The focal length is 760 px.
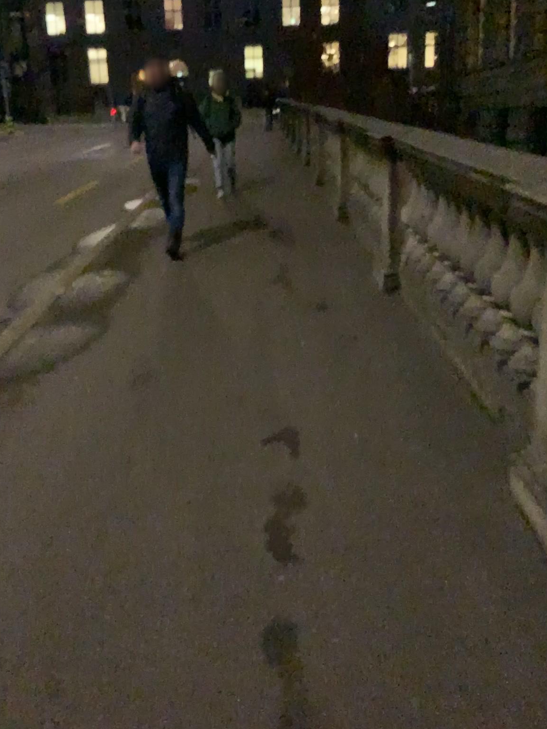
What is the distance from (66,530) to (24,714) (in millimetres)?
842

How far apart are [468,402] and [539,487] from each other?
109cm

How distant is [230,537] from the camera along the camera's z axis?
2601 millimetres

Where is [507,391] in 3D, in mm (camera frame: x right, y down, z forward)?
(972, 114, 3189)

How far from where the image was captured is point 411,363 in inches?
156

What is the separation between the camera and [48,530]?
2.71m

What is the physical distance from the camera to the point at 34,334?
496cm

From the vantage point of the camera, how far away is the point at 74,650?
6.95 ft

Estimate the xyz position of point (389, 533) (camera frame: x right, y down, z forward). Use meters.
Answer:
(0.38, 0.55, 2.53)

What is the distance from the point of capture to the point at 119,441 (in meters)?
3.36

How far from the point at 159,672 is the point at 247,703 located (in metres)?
0.27

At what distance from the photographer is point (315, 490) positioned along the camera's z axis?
112 inches

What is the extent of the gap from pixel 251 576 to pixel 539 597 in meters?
0.84

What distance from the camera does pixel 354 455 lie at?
308 cm

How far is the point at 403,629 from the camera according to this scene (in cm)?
209

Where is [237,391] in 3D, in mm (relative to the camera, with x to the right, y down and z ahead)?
(-182, 137, 3823)
